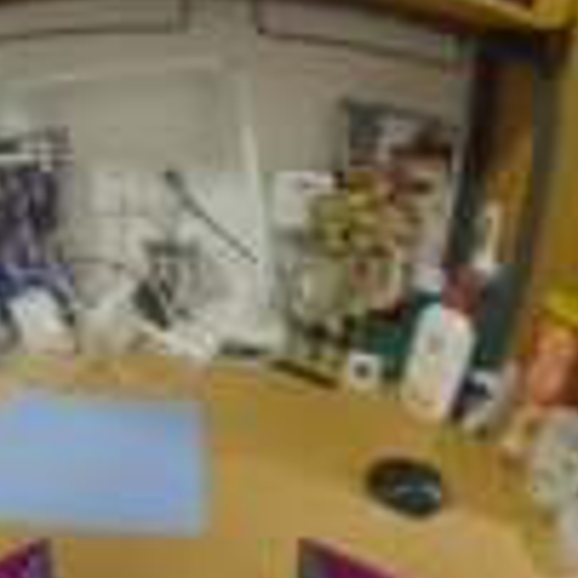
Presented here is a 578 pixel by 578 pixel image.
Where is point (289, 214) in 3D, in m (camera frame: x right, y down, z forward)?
(0.003, -0.114, 0.763)

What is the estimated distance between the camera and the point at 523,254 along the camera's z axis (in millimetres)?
679

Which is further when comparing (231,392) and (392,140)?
(392,140)

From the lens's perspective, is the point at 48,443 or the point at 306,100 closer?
the point at 48,443

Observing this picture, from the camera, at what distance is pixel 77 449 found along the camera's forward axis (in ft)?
1.651

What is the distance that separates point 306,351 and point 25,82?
58.3cm

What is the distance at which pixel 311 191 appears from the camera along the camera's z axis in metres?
0.755

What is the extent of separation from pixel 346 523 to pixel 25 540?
31.9 centimetres

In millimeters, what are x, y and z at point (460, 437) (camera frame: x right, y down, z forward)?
(238, 186, 623)

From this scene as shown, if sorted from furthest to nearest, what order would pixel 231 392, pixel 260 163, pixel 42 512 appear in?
1. pixel 260 163
2. pixel 231 392
3. pixel 42 512

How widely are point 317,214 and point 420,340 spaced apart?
0.223m

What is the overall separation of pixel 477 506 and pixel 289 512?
0.227 m

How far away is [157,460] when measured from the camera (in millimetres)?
508

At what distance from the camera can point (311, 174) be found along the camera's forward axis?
0.748 meters

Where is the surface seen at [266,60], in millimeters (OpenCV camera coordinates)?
(-17, -349, 710)

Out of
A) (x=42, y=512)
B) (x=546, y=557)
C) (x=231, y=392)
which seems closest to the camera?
(x=42, y=512)

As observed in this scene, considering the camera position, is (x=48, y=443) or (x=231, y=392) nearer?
(x=48, y=443)

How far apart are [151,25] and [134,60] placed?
0.061m

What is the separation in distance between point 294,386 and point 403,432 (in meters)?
0.162

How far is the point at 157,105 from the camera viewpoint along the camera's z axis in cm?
70.6

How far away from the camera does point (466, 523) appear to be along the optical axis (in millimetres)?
487

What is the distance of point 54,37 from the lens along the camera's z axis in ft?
2.041

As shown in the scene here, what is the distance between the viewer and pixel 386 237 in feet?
2.588
